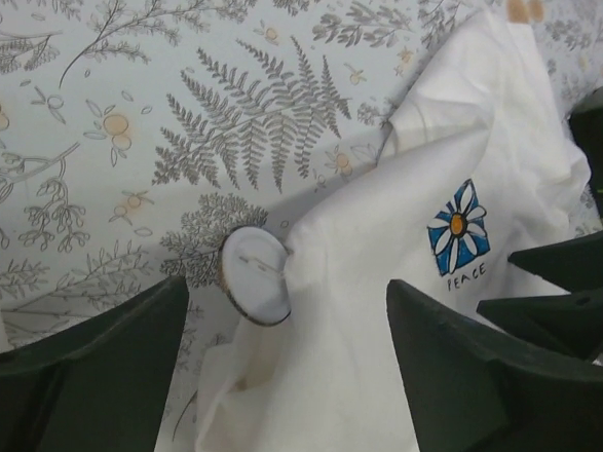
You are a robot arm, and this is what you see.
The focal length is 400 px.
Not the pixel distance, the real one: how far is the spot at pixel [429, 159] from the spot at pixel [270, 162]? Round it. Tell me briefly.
About 10 cm apart.

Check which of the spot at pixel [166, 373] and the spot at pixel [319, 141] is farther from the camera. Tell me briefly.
Looks like the spot at pixel [319, 141].

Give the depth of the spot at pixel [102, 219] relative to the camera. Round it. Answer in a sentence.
The camera is 21 cm from the spot at pixel [102, 219].

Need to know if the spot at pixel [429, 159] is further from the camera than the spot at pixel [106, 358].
yes

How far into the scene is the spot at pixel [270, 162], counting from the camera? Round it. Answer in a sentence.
I'd estimate 27 cm.

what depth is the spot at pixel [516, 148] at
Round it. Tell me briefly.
Roughly 42 cm from the viewpoint.

